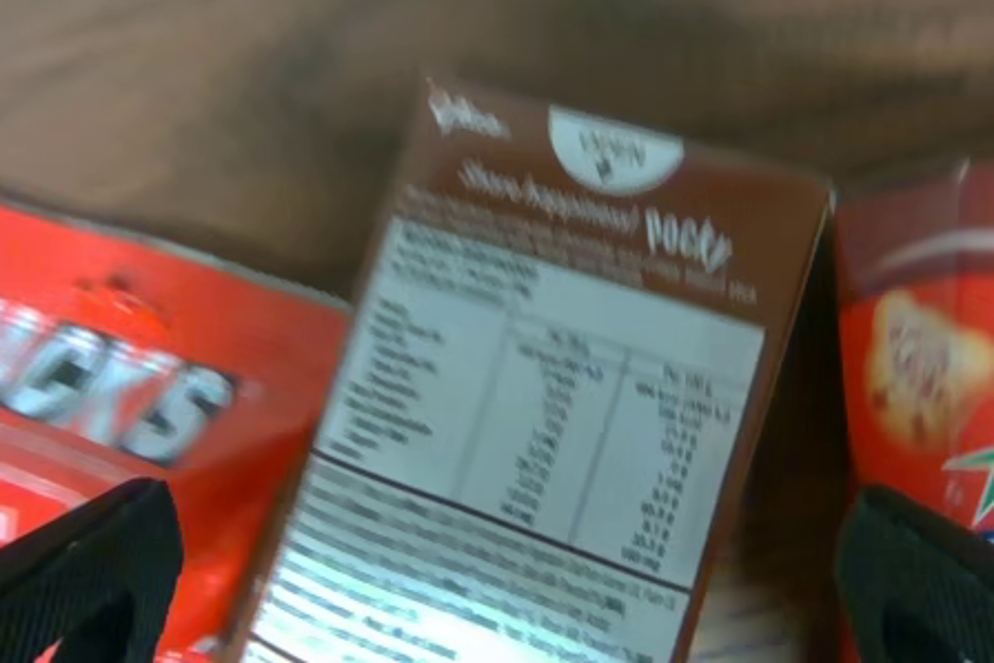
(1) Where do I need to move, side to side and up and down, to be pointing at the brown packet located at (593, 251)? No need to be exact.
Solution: 2 cm to the right / 2 cm up
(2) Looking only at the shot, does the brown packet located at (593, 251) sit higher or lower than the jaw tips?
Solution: higher
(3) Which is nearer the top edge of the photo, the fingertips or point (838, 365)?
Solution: point (838, 365)
